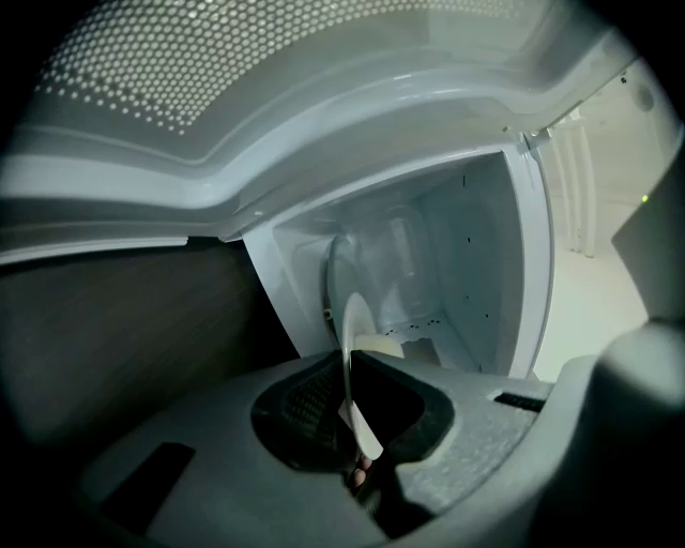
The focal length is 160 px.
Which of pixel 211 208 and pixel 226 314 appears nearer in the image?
pixel 211 208

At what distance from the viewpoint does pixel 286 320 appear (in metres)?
0.136

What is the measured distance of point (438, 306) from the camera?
1.184ft

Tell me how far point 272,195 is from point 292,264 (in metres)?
0.064

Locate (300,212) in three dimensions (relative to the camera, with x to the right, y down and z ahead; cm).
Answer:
(-3.0, -4.1, 10.5)

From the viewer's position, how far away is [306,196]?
0.304 ft

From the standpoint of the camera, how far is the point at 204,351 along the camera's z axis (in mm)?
81

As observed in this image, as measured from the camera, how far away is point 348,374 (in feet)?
0.329

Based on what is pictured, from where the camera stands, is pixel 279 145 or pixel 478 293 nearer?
pixel 279 145

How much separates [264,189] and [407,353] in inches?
13.66

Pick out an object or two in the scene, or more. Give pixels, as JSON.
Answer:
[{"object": "plate", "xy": [354, 316]}]

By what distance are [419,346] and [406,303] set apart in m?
0.114

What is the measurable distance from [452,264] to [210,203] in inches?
13.23

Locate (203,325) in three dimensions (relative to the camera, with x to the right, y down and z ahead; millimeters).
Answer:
(-94, 36, 86)

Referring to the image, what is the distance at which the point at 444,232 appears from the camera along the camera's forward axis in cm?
25.5

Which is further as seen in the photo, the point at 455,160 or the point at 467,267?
the point at 467,267

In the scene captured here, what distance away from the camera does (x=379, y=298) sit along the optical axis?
401mm

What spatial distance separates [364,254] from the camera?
377mm
